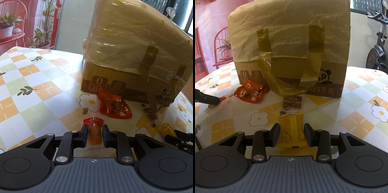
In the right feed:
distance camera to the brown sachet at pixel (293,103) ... 231 millimetres
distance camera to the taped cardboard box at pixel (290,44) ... 201 millimetres
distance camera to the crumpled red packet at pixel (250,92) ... 266 millimetres
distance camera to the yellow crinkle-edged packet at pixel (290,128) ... 137 millimetres
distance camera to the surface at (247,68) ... 273 millimetres
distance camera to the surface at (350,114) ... 192 millimetres
